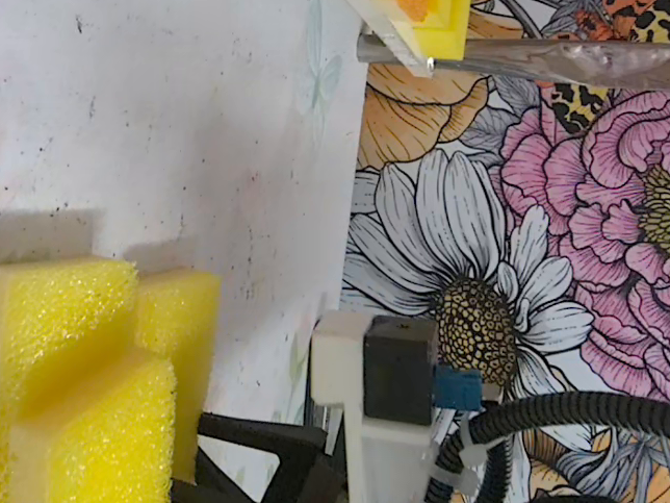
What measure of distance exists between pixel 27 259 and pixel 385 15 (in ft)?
0.846

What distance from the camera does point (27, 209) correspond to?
0.224 meters

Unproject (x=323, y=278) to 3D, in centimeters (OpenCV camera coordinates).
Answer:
(-1.6, 2.0, 63.7)

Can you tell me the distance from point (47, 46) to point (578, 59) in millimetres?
497

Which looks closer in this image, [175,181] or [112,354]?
[112,354]

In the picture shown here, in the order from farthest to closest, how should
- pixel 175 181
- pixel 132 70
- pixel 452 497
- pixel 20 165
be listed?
pixel 175 181, pixel 452 497, pixel 132 70, pixel 20 165

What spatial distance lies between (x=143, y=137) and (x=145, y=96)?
1.7 cm

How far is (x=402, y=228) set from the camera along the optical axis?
0.780 meters

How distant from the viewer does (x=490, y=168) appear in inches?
29.60

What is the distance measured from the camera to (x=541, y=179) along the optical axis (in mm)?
742

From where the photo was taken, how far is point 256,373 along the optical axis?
49.7 cm

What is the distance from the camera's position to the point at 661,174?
0.718 metres

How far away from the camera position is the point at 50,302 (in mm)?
214

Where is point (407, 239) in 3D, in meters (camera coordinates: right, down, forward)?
(0.069, -0.017, 0.779)

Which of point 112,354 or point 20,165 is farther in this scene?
point 112,354

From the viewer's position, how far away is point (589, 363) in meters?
0.751

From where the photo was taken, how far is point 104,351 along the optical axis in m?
0.242

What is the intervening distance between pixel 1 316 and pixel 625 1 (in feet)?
2.223

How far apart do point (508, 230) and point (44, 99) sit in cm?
59.5

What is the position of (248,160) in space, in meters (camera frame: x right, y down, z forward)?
(-0.055, -0.052, 0.418)

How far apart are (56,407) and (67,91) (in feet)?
0.335

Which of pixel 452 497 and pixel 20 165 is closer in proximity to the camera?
pixel 20 165

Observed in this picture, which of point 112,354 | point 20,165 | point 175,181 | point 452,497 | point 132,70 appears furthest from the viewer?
point 175,181
